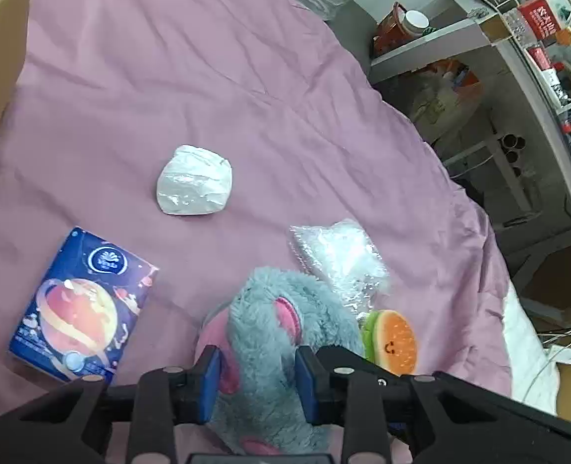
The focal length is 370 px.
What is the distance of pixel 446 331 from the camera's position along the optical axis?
37.0 cm

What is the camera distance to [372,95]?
1.521ft

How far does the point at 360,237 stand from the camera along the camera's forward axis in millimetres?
278

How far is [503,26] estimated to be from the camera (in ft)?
1.292

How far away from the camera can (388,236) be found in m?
0.355

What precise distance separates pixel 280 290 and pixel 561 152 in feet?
2.010

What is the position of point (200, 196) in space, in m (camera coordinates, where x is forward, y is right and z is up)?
(0.215, -0.050, 0.022)

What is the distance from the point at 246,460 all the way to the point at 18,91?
0.772 feet

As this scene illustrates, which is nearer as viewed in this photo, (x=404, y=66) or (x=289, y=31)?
(x=289, y=31)

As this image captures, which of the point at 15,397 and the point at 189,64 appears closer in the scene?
the point at 15,397

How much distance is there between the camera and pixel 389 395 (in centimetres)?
9.2

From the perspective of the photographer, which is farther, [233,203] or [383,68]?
[383,68]

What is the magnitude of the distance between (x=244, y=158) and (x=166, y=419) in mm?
228

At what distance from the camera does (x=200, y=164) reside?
221 mm

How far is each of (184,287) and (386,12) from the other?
93.6 cm

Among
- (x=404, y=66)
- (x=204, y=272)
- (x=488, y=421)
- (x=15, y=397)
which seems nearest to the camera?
(x=488, y=421)

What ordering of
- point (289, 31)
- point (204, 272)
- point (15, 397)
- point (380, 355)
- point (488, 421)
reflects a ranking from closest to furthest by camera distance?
point (488, 421)
point (15, 397)
point (204, 272)
point (380, 355)
point (289, 31)

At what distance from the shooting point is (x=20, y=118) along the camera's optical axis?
0.556 feet

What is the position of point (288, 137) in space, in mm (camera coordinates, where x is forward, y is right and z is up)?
(319, 3, 84)

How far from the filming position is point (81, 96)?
20.4 centimetres

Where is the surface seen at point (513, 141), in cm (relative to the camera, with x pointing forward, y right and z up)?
(79.8, 58.5, 24.3)

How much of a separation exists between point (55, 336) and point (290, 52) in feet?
1.224

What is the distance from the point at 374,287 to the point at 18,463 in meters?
0.254
